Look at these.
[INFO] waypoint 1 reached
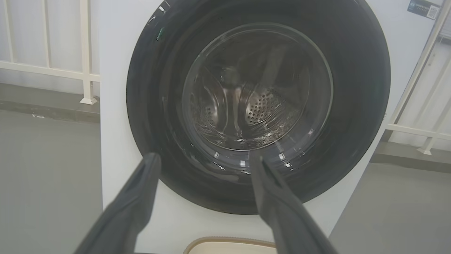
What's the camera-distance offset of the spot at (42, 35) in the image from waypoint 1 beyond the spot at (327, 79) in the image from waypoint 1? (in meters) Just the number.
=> 0.702
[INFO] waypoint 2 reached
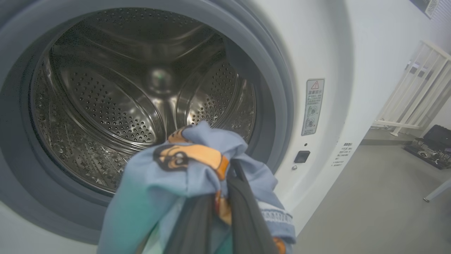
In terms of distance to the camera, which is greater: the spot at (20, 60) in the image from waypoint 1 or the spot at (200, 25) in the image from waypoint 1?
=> spot at (20, 60) in the image from waypoint 1
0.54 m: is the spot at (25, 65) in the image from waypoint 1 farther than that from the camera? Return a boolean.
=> true
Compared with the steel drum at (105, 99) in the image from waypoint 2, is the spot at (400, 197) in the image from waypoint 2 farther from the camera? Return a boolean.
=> true
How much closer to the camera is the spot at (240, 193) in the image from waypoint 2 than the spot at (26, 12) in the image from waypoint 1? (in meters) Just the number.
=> 1.037
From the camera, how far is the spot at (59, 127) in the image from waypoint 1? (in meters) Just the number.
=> 1.146
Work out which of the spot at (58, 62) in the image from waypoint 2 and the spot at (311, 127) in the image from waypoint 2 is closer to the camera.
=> spot at (311, 127) in the image from waypoint 2
